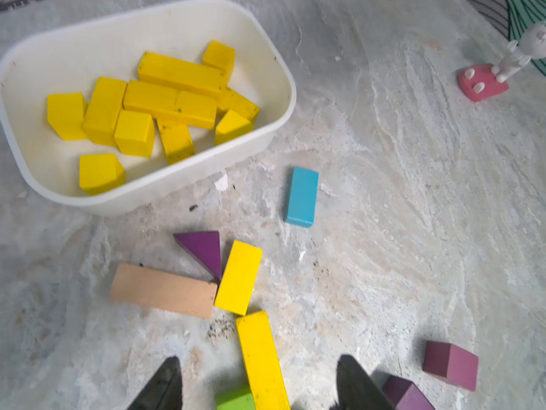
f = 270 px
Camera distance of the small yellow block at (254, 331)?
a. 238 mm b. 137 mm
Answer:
a. 238 mm
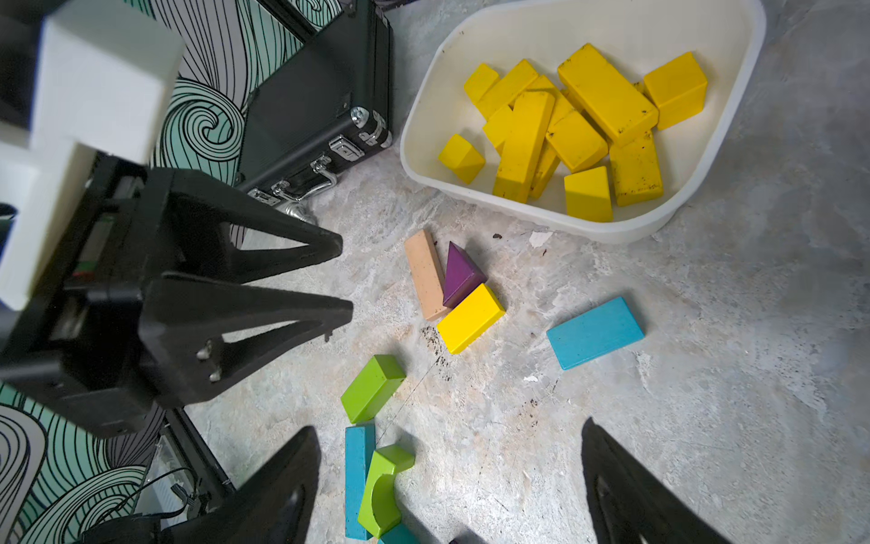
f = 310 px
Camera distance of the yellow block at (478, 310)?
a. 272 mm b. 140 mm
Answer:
a. 272 mm
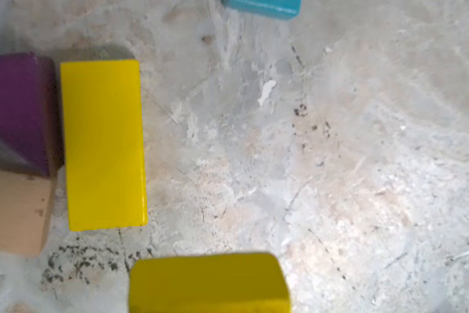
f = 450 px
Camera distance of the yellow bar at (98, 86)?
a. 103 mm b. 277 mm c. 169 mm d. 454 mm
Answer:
c. 169 mm
